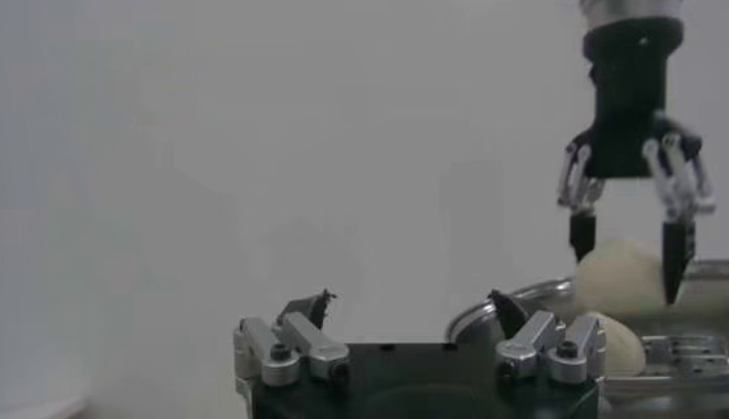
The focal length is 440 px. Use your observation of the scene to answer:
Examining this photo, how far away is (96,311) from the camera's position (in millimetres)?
650

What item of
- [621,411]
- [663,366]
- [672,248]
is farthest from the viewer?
[663,366]

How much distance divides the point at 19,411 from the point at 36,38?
0.527 metres

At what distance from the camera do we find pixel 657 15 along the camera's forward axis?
28.4cm

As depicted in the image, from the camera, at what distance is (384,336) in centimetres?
63.9

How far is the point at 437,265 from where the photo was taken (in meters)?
0.631

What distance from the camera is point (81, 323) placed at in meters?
0.651

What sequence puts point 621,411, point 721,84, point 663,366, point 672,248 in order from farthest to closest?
point 721,84
point 663,366
point 672,248
point 621,411

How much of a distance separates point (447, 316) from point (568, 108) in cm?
35.3

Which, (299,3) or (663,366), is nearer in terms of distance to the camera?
(663,366)

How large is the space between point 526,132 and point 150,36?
0.560m

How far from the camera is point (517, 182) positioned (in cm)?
62.1

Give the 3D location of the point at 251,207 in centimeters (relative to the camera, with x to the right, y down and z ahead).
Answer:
(-16.3, -0.3, 63.9)

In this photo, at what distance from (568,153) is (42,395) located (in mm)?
772

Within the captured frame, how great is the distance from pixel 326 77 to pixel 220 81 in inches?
5.98

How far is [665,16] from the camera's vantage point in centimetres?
28.4

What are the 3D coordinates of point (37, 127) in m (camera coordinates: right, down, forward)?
(-0.468, -0.118, 0.640)

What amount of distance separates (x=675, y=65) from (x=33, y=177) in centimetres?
94.5

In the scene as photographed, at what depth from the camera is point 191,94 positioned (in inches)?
24.95

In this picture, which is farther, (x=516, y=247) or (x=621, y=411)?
(x=516, y=247)

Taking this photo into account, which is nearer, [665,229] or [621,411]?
[621,411]

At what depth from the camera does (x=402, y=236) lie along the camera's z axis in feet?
2.074

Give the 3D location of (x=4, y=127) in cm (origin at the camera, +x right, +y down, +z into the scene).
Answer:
(-51.3, -11.8, 64.1)
